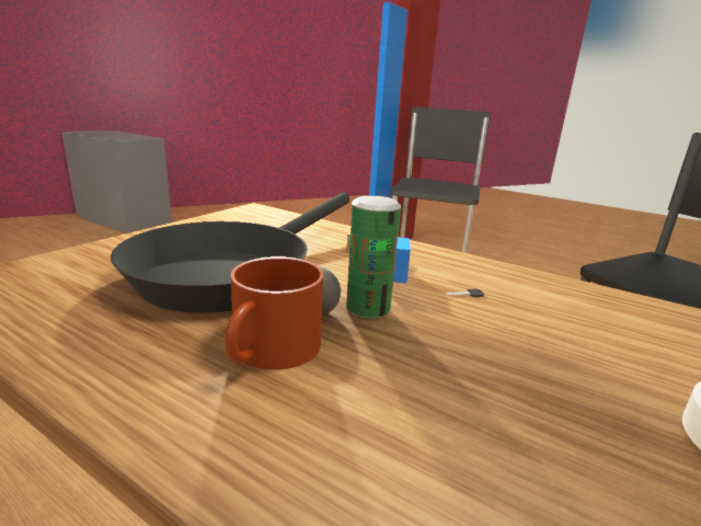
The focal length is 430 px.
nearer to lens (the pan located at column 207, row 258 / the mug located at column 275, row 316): the mug
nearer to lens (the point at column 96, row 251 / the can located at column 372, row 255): the can located at column 372, row 255
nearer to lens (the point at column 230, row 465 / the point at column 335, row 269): the point at column 230, row 465
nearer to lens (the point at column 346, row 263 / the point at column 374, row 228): the point at column 374, row 228
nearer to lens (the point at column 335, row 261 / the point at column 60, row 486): the point at column 335, row 261
